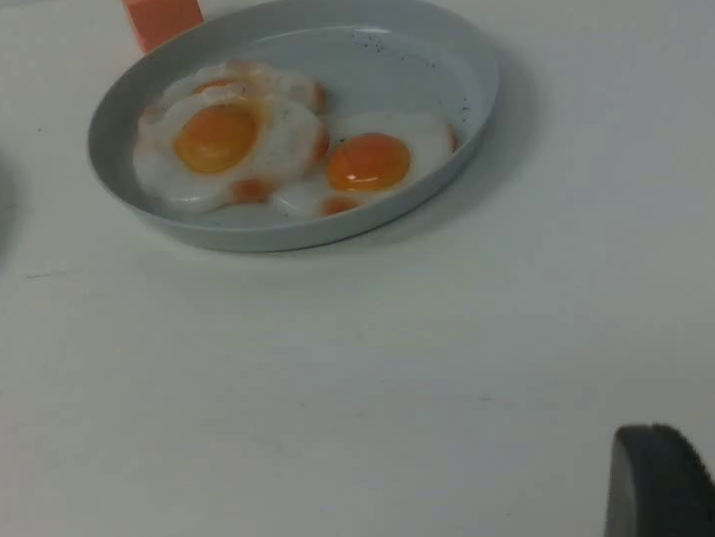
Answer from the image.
In this image, the depth of the spot at [390, 275] is roughly 345 mm.
The 3D distance between the spot at [75, 233] and the egg seen at [218, 145] comes to 73 mm.
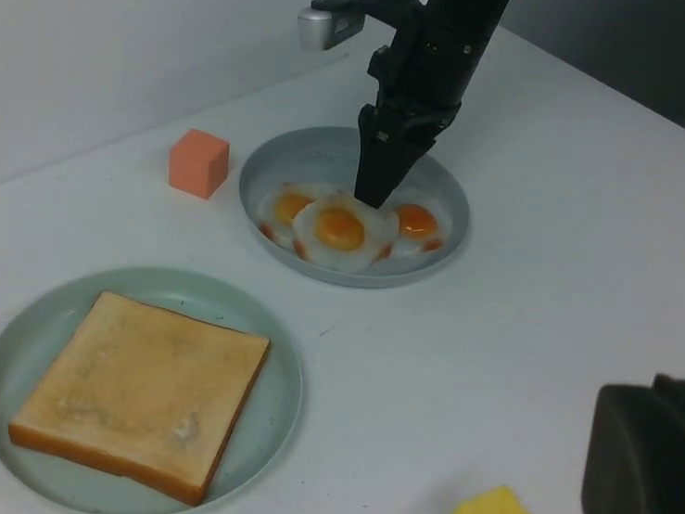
In this image, the depth of the spot at [339, 324] is roughly 589 mm.
The 3D distance between the spot at [288, 378] and the spot at [176, 146] comes to 220 mm.
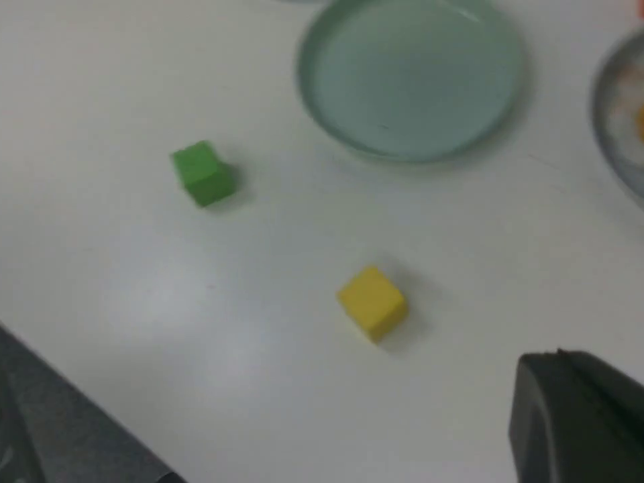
In this image, the depth of the spot at [264, 135] is roughly 541 mm.
The 3D distance between the yellow cube seen at [371, 302] and the spot at [378, 294] comes to 8 mm.
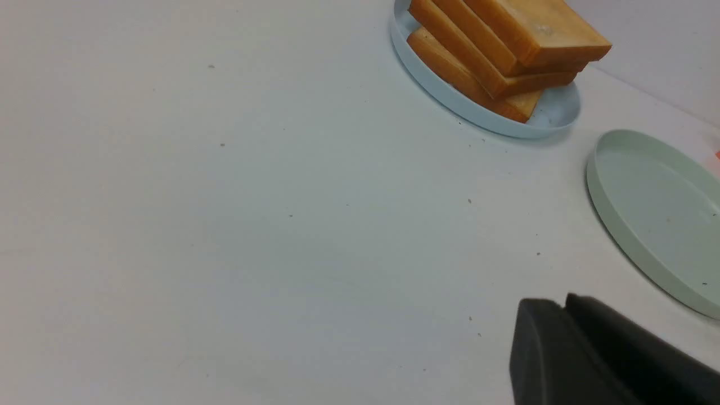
In this image, the depth of the spot at [697, 22] is roughly 534 mm.
The 3D distance between the toast seen at [511, 43] and the spot at [697, 22] comes to 305 mm.
